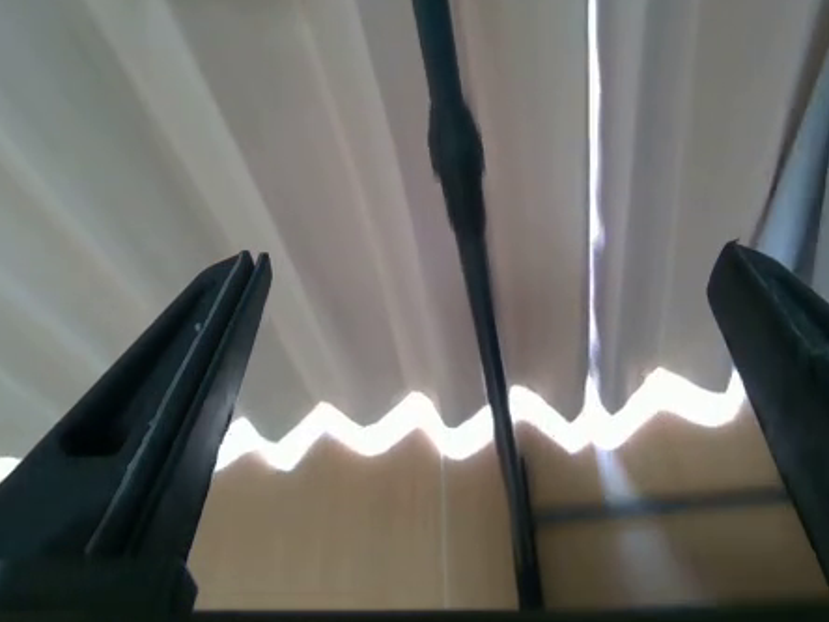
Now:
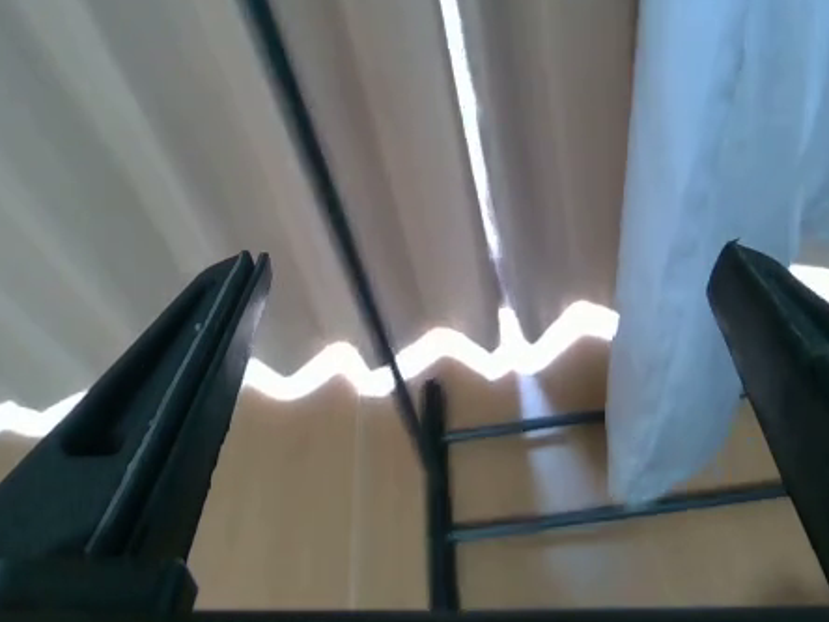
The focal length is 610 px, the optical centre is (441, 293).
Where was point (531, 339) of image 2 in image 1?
[612, 408]
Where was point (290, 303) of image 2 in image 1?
[379, 372]
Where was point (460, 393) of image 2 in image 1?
[540, 463]
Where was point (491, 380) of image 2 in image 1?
[571, 452]
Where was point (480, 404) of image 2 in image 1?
[561, 477]
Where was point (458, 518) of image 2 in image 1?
[550, 603]
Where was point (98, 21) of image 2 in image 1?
[224, 134]
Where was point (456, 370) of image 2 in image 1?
[535, 438]
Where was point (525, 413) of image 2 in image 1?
[607, 492]
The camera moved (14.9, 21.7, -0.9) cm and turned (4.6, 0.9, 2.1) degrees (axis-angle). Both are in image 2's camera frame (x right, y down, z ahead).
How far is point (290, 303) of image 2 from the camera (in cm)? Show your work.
Match in image 1: (379, 372)
Lens distortion: small
Corrected for the turn = (379, 372) rotated by (-4.6, -0.9, -2.1) degrees = (372, 425)
Disparity in y = 425 − 303 = 122 px
Pixels from centre = 425 − 293 = 132 px
Depth = (focal length × move down − pixels from centre × move ahead) / disparity = (610 × 21.7 − 132 × (-0.9)) / 122 = (13237 − (-118.8)) / 122 = 13355.8 / 122 = 109.5 cm
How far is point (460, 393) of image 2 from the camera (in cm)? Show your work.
Match in image 1: (540, 463)
Lens distortion: small
Corrected for the turn = (540, 463) rotated by (-4.6, -0.9, -2.1) degrees = (540, 513)
Disparity in y = 513 − 393 = 120 px
Pixels from centre = 513 − 293 = 220 px
Depth = (focal length × move down − pixels from centre × move ahead) / disparity = (610 × 21.7 − 220 × (-0.9)) / 120 = (13237 − (-198)) / 120 = 13435 / 120 = 112.0 cm
